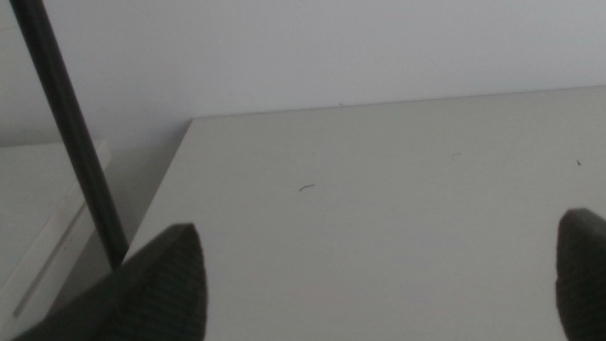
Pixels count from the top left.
distance, fingertips to the dark post: 40.3 centimeters
